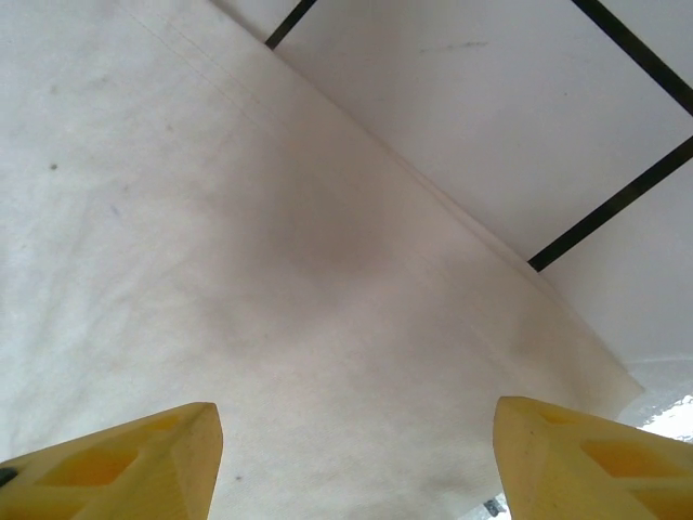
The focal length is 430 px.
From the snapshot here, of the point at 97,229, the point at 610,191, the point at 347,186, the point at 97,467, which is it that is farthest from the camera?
the point at 97,229

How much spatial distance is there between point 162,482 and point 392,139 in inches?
3.87

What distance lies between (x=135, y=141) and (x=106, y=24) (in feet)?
0.14

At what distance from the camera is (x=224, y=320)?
14.2 cm

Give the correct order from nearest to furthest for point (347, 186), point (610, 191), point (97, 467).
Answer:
point (97, 467) → point (610, 191) → point (347, 186)

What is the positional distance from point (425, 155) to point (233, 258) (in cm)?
6.9

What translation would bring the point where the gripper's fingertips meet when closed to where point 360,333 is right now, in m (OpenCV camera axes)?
(0.002, -0.014, 0.034)

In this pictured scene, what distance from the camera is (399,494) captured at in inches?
4.96

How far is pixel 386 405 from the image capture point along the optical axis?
12.6 centimetres

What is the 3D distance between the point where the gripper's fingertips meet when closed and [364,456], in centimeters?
4.3

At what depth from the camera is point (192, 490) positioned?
79 mm

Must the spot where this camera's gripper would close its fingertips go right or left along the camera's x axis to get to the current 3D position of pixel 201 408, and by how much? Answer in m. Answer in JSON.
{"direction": "left", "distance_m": 0.031}

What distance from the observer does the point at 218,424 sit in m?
0.09

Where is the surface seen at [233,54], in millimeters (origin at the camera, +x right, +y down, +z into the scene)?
(-36, -67, 136)

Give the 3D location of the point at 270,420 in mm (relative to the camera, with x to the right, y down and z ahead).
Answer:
(-25, 51, 139)

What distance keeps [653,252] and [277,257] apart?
10.1 cm

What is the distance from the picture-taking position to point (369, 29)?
12.2 cm

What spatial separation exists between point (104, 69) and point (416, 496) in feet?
0.58

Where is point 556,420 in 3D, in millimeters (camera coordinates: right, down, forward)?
(38, 29, 78)

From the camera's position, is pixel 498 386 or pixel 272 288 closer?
pixel 498 386

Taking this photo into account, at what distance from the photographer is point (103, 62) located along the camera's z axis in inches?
6.00

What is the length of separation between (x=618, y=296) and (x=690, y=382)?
26mm

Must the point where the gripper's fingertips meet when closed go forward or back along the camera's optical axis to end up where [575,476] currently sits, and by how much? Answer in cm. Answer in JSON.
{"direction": "back", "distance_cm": 3.2}

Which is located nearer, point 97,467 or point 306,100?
point 97,467

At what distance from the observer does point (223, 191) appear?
14.0 cm

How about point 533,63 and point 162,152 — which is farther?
point 162,152

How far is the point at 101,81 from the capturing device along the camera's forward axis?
0.502 ft
